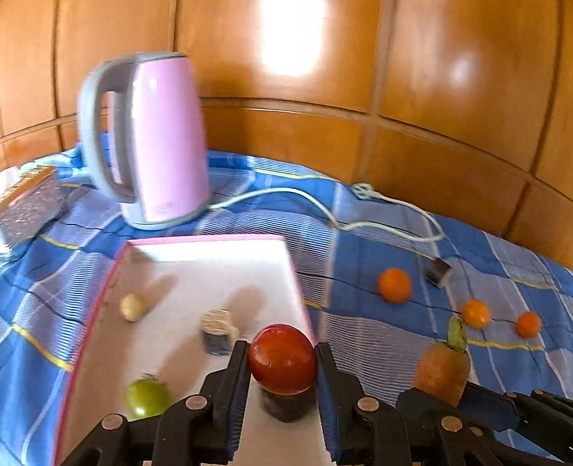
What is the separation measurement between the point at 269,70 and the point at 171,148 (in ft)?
0.826

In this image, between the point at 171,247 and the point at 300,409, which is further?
the point at 171,247

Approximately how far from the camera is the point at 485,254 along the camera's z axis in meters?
0.426

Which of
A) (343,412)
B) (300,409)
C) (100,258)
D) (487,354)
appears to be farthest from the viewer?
(100,258)

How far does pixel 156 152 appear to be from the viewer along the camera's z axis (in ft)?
1.034

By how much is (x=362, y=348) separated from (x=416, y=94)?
17.38 inches

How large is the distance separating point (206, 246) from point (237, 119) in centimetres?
30.5

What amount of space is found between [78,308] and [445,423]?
0.318 meters

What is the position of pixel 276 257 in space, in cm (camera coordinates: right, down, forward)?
(-1.2, 2.8, 31.6)

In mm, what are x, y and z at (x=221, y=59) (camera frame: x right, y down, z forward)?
(-118, -332, 446)

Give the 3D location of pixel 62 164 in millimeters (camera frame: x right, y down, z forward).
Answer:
(-580, -207, 548)

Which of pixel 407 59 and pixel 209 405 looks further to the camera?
pixel 407 59

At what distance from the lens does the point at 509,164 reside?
442 mm

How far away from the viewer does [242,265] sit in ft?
1.017

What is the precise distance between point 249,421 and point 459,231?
48.6 cm

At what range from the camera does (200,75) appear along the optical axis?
46.6 centimetres

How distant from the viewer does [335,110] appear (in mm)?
477

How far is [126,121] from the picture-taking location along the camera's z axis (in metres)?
0.279

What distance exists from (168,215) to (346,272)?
0.246m

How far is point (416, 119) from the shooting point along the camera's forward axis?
17.75 inches

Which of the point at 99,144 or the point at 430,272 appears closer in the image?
the point at 99,144

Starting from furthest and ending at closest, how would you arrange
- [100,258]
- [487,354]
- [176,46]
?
[176,46] → [100,258] → [487,354]

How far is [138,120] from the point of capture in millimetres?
285
